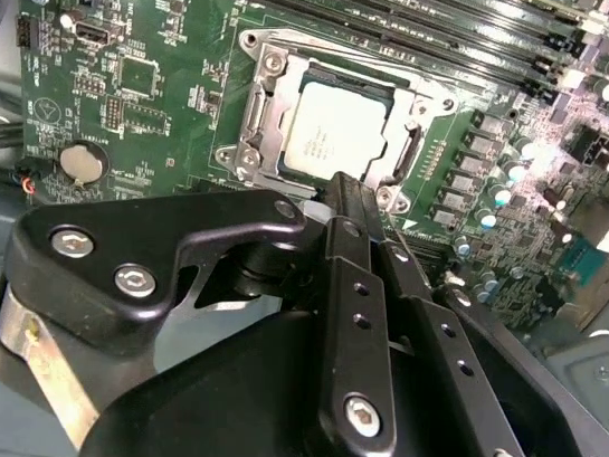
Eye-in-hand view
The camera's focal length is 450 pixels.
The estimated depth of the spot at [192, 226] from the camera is 3.6 inches.
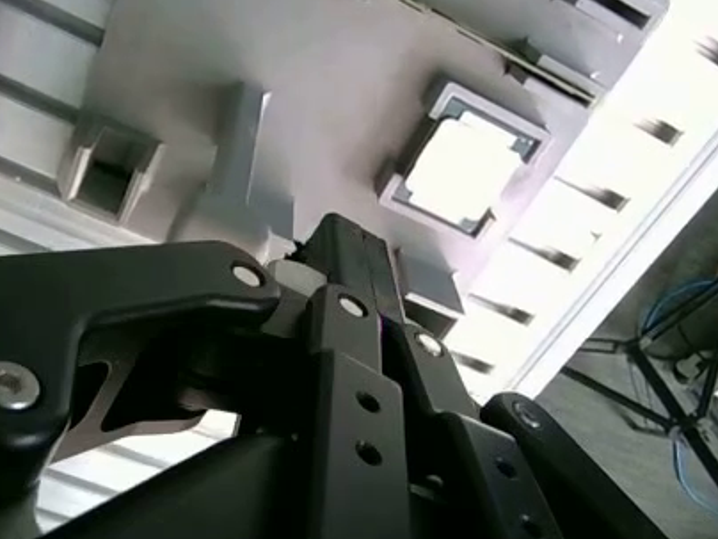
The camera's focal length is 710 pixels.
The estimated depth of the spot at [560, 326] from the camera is 16.4 inches.
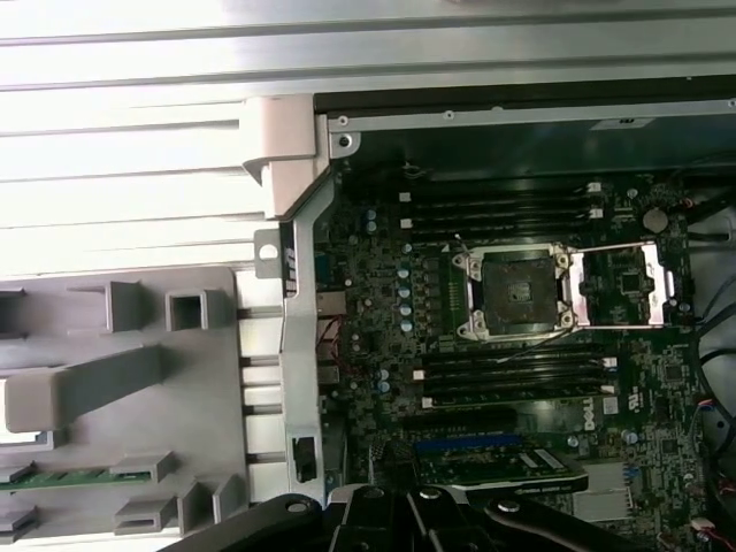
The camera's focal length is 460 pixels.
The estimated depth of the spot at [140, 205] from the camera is 14.9 inches.
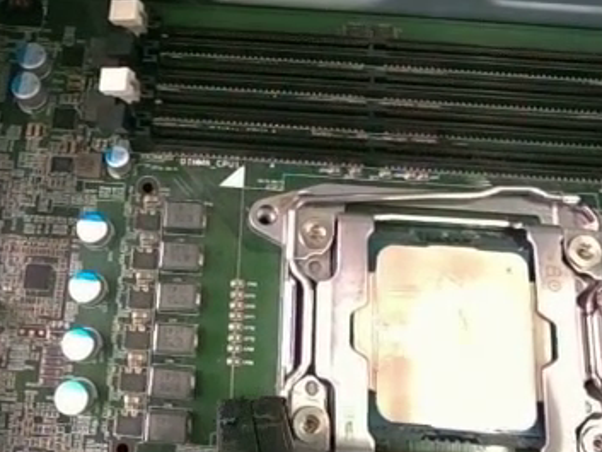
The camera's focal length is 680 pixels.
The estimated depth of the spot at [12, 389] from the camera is 6.5 inches.
